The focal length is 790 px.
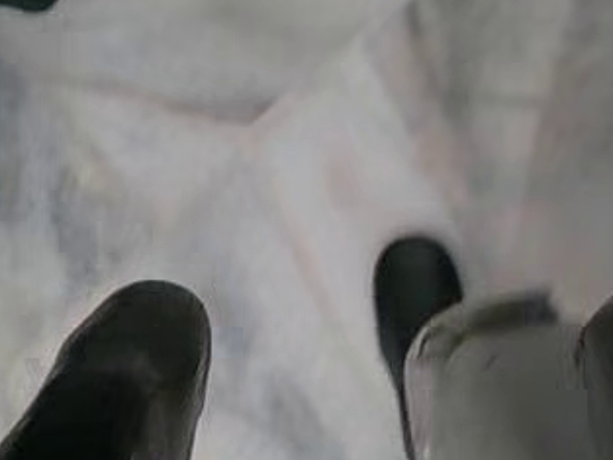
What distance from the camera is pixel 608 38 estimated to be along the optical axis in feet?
1.886

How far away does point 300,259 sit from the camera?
0.599 m

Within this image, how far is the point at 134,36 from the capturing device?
1.975 feet

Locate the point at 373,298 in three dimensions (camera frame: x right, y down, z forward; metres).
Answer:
(0.051, 0.054, 0.596)

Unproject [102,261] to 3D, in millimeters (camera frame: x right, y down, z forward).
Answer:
(-157, 26, 612)

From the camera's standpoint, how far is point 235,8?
59.6cm

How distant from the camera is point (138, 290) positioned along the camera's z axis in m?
0.102

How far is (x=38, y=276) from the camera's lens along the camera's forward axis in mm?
616

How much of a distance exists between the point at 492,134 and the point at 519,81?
43 mm

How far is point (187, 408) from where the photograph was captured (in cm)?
9.5

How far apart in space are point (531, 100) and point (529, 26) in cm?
5.4

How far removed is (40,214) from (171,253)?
106 millimetres

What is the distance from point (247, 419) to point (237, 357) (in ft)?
0.166

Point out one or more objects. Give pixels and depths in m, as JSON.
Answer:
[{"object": "marble floor", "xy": [300, 22], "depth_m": 0.593}]

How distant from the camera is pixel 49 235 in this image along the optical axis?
0.614 meters
